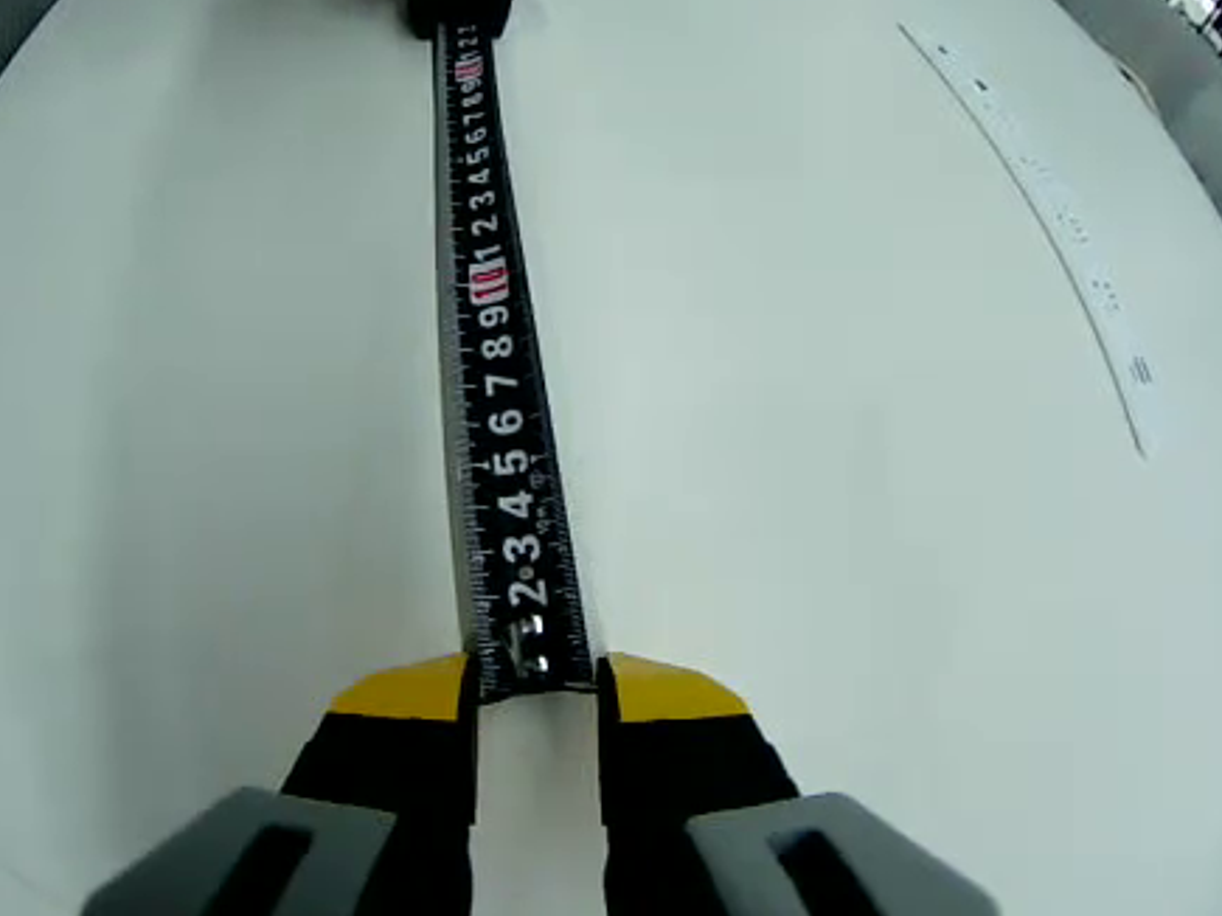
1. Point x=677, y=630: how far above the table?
0 millimetres
